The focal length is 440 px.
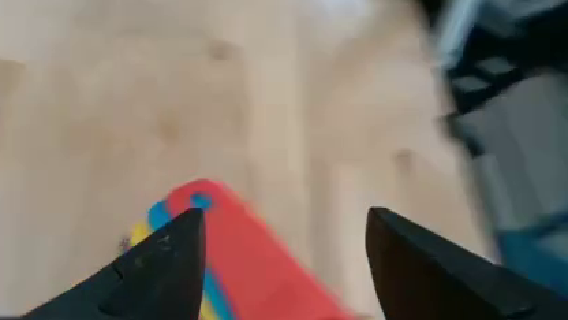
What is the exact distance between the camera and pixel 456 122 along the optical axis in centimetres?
45.0

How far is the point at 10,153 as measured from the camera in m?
0.203

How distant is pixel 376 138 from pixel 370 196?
0.195 ft

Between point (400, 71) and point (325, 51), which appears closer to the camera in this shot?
point (325, 51)

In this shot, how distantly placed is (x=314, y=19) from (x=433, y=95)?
150mm

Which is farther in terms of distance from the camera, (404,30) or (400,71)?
(404,30)

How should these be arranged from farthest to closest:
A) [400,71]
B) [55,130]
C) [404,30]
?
[404,30] → [400,71] → [55,130]

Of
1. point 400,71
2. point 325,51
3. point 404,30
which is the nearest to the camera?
point 325,51

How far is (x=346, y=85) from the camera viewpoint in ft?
1.269

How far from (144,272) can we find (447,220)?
343 mm

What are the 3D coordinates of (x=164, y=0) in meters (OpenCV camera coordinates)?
(-0.087, -0.115, 0.312)

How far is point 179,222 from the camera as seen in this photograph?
94mm

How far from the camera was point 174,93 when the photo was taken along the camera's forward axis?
0.277 m

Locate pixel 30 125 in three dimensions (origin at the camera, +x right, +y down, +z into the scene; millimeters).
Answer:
(-130, -18, 215)

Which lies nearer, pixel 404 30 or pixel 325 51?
pixel 325 51

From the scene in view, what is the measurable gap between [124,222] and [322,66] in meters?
0.227

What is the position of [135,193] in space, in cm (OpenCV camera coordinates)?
(-8.0, 1.8, 23.1)

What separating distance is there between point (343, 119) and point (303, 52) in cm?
6.7

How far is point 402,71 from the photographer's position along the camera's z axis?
0.454 metres

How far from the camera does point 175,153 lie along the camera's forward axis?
0.257 metres

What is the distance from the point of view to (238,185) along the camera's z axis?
271mm

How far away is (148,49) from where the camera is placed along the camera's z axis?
28.2cm
